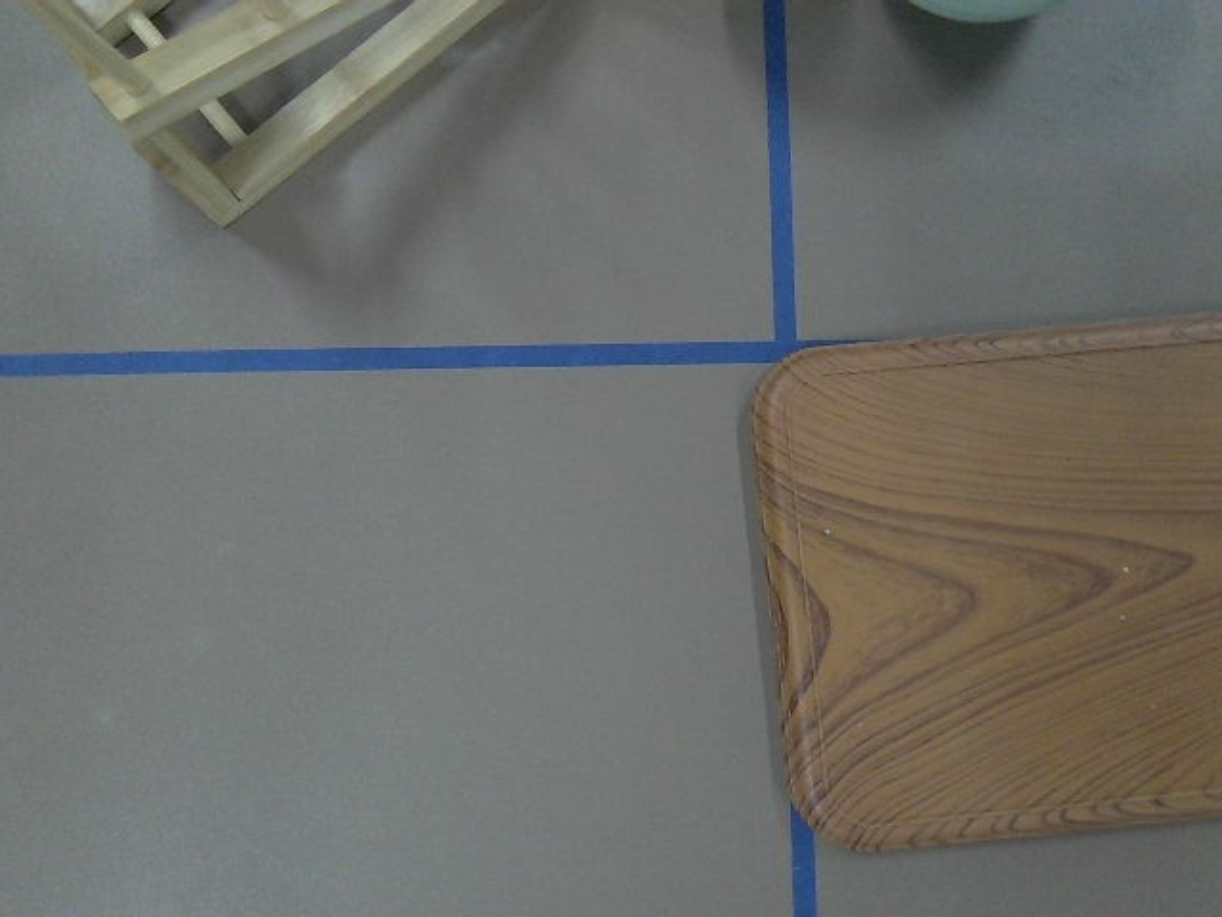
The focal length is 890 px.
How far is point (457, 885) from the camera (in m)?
0.38
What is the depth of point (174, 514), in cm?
39.7
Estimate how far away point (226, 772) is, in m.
0.39
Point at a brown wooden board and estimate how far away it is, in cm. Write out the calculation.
Position in the image: (993, 595)
Opposite edges: (981, 336), (1021, 837)
Apparent span = sqrt((1021 - 981)^2 + (837 - 336)^2) = 503 px
Physical span ≈ 21.5 cm
Depth = focal length * physical span / apparent span = 890 * 21.5 / 503 = 38.0 cm
